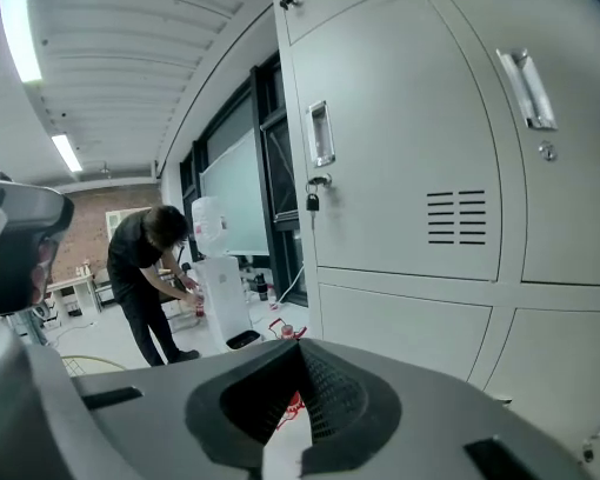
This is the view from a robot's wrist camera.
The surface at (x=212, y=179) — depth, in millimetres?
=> 2310
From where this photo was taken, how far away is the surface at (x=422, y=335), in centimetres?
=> 19.9
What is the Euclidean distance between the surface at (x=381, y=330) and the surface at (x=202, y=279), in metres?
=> 1.342
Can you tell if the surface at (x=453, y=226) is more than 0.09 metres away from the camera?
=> yes
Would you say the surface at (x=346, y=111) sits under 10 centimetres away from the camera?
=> no
